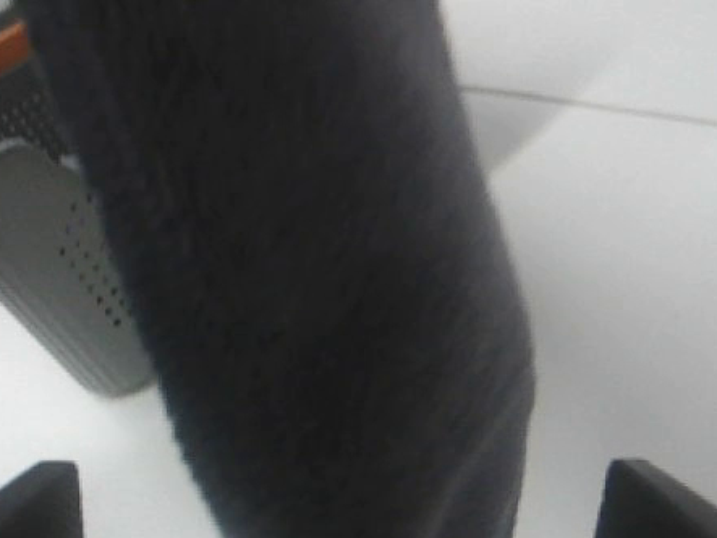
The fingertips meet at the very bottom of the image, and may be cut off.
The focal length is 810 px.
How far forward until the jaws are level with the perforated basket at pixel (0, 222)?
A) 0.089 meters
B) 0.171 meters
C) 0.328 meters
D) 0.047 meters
C
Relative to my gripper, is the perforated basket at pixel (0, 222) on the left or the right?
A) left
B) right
A
